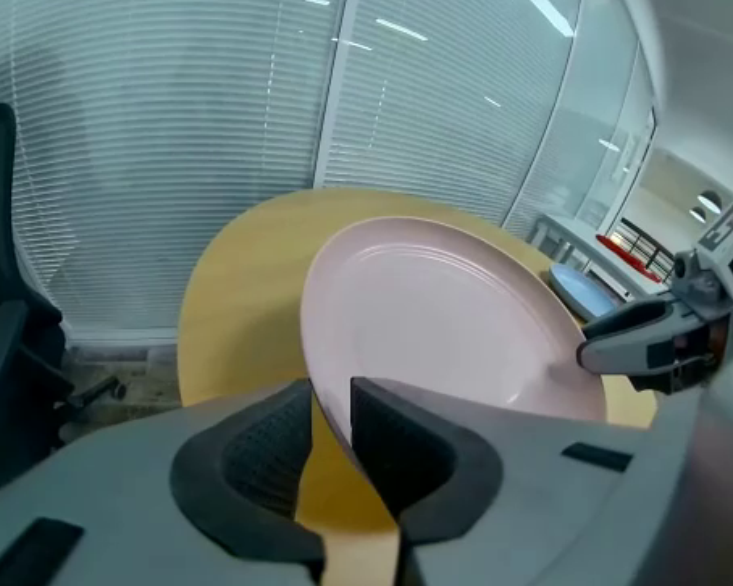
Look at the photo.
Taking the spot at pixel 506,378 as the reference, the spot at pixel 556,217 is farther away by 137.2 cm.
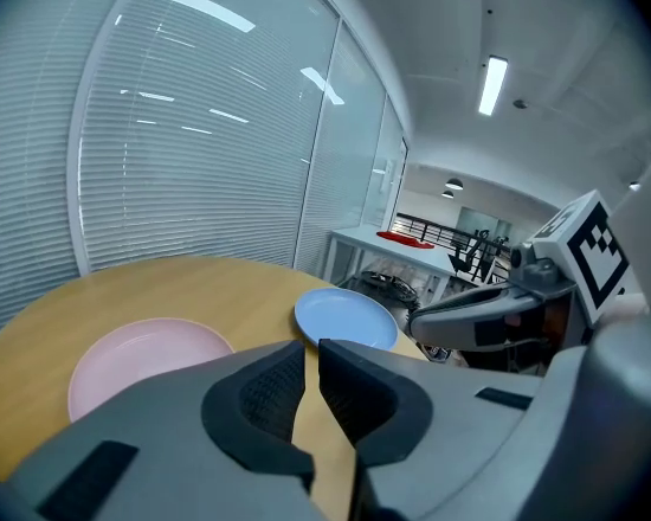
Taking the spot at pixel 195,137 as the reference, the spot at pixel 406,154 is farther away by 300.7 cm.
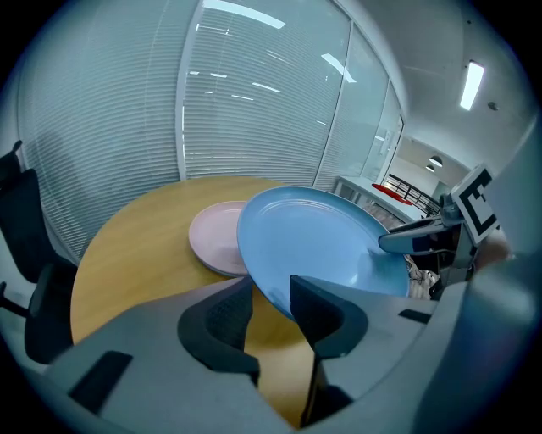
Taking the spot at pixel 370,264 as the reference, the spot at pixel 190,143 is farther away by 41.5 cm.
